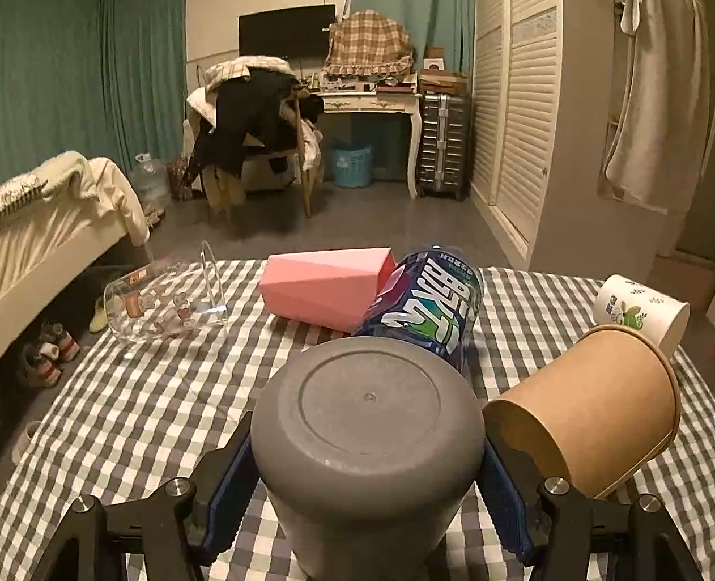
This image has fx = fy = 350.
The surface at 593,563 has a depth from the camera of 4.1 inches.
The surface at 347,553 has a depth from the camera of 3.0 inches.
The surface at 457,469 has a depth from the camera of 3.0 inches.
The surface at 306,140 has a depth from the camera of 66.0 inches.
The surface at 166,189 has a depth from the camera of 90.8 inches.
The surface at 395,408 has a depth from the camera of 3.4 inches.
